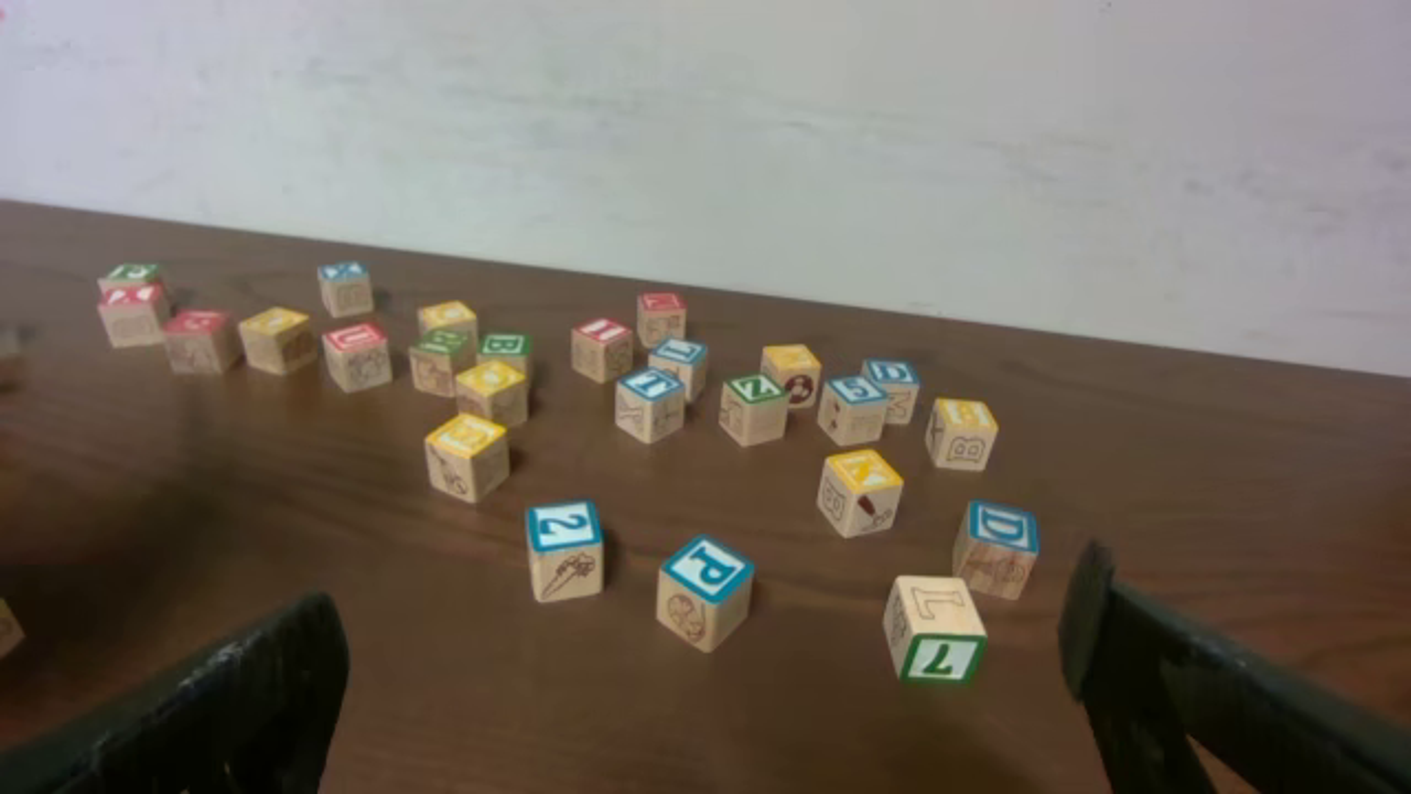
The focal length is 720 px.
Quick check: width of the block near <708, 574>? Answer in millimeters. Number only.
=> 42
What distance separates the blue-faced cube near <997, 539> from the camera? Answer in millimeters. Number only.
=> 326
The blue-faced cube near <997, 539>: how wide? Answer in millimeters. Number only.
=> 35
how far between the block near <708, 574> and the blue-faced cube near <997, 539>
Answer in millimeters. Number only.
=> 137
